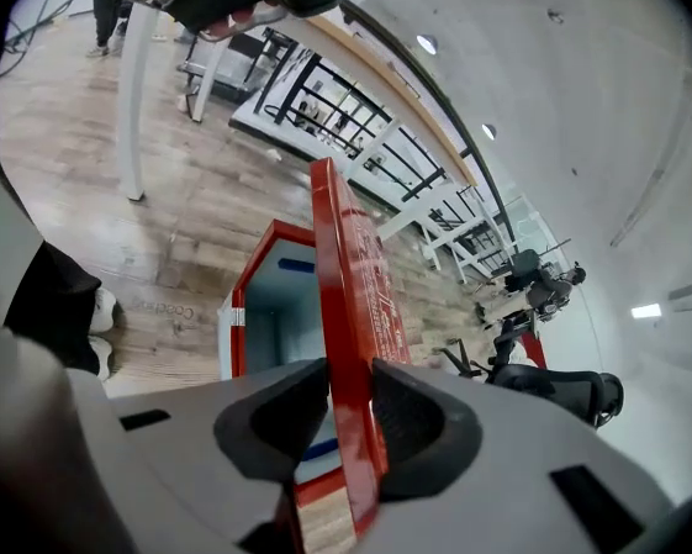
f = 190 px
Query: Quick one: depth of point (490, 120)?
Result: Approx. 337.3 cm.
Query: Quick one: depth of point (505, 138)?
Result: Approx. 350.4 cm.
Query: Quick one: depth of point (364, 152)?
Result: Approx. 116.8 cm.
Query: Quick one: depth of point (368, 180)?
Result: Approx. 159.2 cm.
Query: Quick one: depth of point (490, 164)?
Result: Approx. 417.7 cm.
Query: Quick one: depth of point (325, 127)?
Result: Approx. 111.9 cm.
